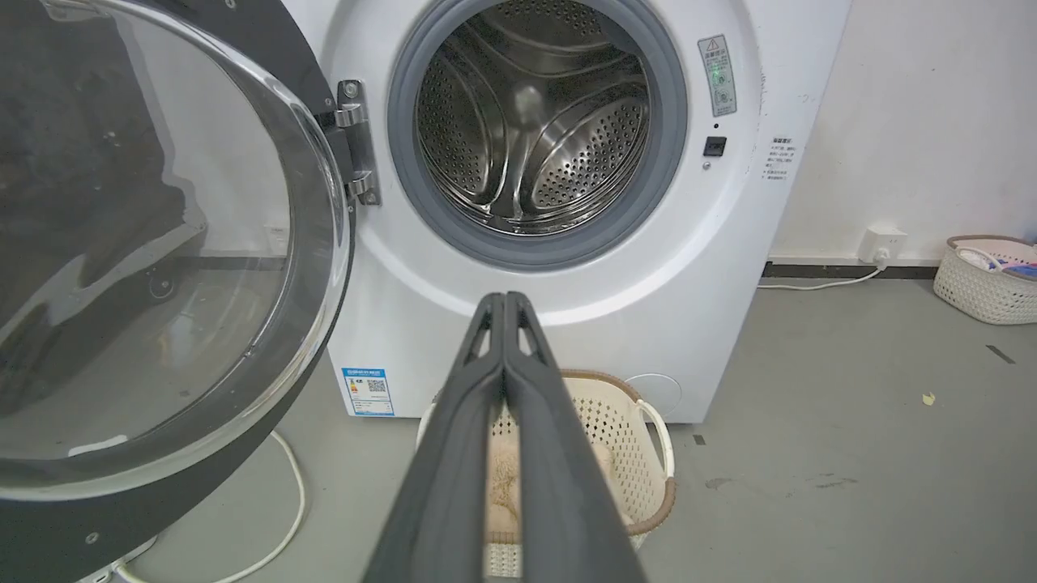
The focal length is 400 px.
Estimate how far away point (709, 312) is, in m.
0.545
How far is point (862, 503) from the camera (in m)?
0.574
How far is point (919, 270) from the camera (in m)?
1.100
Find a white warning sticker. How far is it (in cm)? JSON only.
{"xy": [710, 45], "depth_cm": 39.9}
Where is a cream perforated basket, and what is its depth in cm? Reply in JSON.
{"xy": [610, 403], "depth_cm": 59.8}
